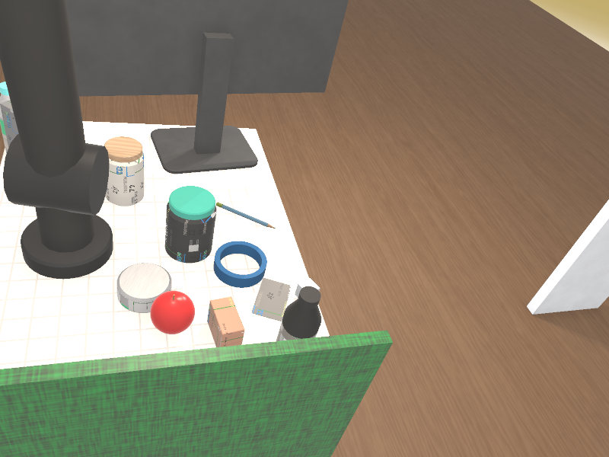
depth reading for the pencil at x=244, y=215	1031 mm
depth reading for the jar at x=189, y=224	842 mm
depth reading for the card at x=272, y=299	887 mm
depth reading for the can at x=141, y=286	807 mm
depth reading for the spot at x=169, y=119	2432 mm
